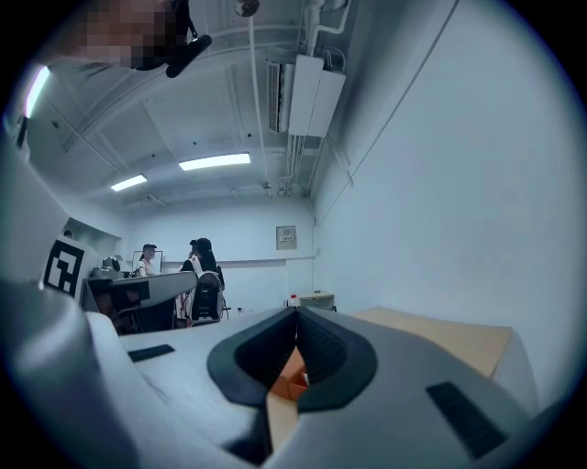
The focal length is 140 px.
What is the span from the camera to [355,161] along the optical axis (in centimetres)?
138.1

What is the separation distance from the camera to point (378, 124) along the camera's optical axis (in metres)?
0.910

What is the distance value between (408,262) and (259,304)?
9.801 feet

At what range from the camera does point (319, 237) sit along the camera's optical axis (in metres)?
2.932

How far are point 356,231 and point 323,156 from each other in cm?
159.8

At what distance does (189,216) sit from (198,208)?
0.326 metres

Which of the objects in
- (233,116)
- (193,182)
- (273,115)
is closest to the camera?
(273,115)

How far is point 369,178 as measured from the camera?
119.1 centimetres

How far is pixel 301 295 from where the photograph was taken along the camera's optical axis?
8.319ft

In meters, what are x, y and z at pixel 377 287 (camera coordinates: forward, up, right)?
(1.138, -0.459, 0.750)

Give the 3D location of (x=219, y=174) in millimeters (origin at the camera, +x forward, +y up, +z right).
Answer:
(2720, 1419, -1716)

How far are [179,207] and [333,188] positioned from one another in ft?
12.787

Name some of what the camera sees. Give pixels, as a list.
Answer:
- orange box [292, 379]

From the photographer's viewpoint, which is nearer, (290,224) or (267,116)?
(267,116)

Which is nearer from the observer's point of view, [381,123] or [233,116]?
[381,123]

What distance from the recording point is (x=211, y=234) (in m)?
3.033

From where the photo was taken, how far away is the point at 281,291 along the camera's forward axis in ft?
9.876

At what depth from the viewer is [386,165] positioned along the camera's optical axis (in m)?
0.934
